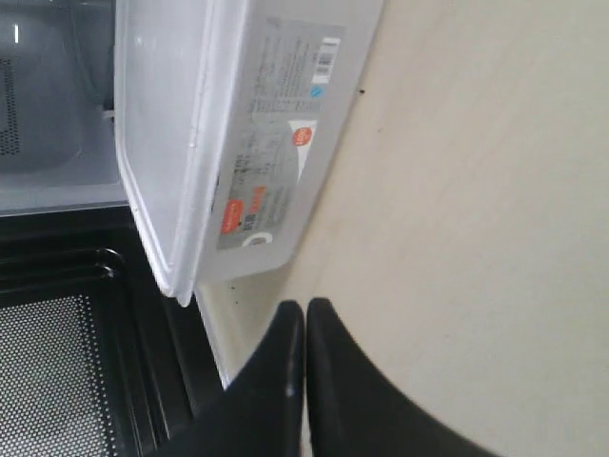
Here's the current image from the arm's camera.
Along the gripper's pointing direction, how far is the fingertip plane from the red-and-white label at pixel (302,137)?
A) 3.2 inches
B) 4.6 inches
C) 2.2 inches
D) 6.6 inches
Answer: A
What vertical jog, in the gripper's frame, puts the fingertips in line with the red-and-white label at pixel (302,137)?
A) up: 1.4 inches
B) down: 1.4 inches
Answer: A
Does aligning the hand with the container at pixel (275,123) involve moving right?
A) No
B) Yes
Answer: A
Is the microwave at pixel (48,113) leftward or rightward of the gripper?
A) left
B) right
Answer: A
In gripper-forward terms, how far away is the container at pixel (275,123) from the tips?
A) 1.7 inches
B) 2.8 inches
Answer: B
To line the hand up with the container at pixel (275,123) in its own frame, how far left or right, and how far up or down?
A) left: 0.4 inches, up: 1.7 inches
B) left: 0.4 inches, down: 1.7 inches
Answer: A
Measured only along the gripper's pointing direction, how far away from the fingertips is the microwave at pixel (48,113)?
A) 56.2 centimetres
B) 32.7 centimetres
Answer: B
